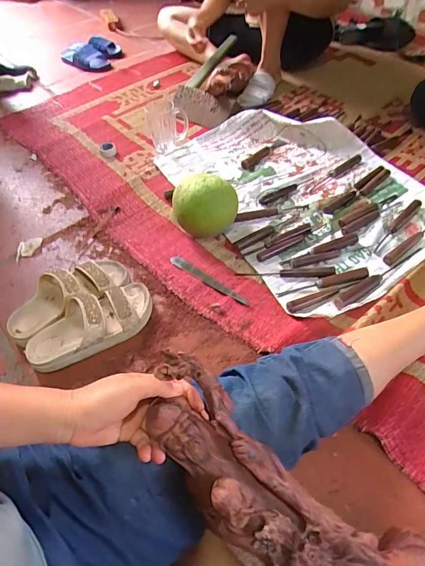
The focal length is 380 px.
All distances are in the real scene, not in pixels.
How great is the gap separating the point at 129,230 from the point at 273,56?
0.786m

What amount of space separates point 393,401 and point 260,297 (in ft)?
0.916

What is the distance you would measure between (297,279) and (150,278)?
0.292 m

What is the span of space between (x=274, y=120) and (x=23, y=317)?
2.639ft

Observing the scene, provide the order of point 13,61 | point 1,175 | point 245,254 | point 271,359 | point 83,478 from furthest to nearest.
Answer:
point 13,61
point 1,175
point 245,254
point 271,359
point 83,478

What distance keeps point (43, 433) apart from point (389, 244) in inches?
27.97

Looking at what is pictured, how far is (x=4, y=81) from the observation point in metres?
1.237

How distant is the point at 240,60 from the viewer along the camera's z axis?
1182mm

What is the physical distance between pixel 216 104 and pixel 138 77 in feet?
1.617

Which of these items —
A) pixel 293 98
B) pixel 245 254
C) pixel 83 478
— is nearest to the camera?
pixel 83 478

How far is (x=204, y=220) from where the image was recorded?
0.770 meters

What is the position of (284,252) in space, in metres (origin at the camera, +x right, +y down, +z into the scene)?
(0.149, -0.062, 0.784)

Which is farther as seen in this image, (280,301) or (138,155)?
(138,155)

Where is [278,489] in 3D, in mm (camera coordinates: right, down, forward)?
(62, 192, 354)

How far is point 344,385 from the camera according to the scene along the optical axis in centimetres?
50.2

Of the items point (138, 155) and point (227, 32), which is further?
point (227, 32)

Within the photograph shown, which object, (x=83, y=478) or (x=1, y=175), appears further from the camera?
(x=1, y=175)

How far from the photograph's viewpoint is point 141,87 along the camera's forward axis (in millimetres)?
1249

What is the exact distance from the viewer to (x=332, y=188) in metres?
0.901

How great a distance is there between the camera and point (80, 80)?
1395 millimetres

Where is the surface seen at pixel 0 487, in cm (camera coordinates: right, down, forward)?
(-19.0, 18.4, 34.1)

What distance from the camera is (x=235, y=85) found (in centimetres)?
111.6

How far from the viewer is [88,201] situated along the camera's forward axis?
91.7 centimetres
